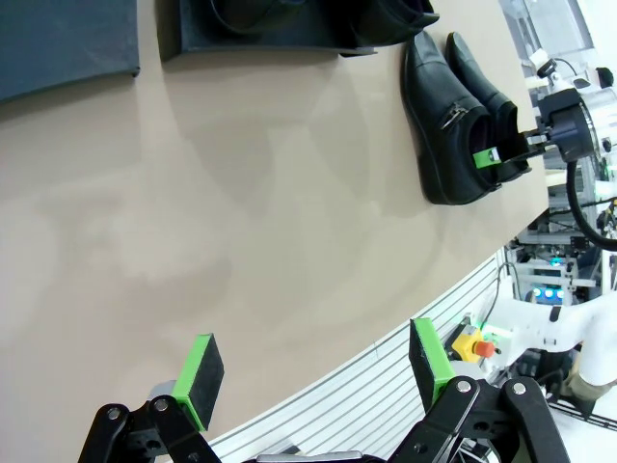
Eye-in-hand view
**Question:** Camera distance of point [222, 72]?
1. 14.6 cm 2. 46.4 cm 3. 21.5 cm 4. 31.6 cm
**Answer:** 4.

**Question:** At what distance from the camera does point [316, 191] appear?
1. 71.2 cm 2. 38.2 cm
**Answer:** 2.

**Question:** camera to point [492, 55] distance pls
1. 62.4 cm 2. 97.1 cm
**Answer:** 1.

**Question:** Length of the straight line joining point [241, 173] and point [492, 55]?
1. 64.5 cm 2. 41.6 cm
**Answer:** 1.

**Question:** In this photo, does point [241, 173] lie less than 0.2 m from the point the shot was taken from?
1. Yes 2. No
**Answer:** 2.

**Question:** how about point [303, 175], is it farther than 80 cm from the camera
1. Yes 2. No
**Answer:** 2.

